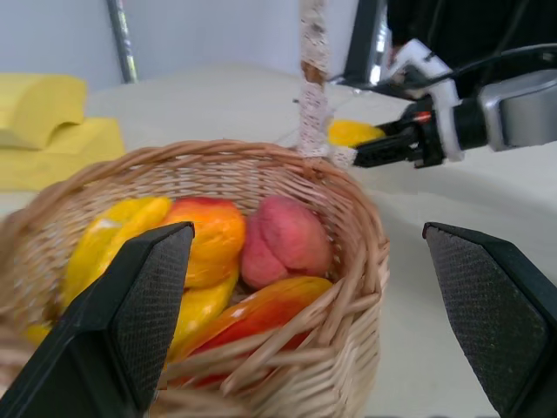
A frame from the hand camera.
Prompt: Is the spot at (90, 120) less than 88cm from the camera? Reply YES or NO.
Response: YES

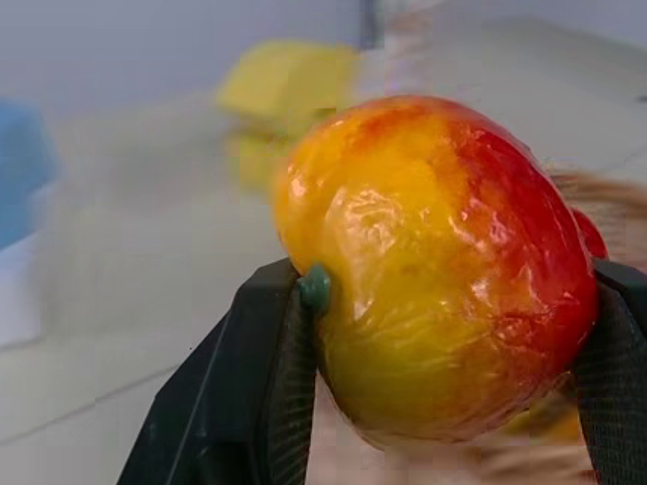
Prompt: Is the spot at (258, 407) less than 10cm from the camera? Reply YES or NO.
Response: YES

